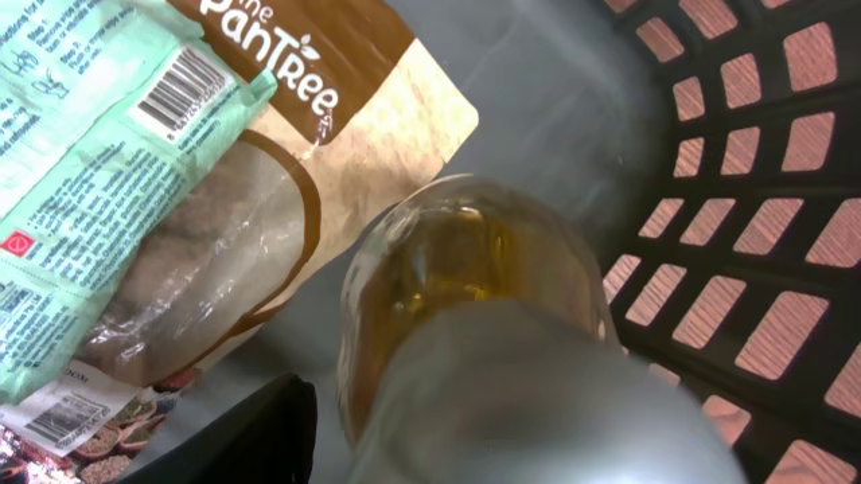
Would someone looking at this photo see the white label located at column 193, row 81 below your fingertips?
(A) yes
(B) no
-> (B)
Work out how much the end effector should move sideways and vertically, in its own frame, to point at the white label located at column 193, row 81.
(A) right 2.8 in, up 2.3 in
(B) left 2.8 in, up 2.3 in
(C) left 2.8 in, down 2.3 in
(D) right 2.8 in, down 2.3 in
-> (B)
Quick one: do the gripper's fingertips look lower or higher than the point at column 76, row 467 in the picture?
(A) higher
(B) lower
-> (A)
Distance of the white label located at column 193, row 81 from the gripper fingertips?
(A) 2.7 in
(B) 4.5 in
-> (B)
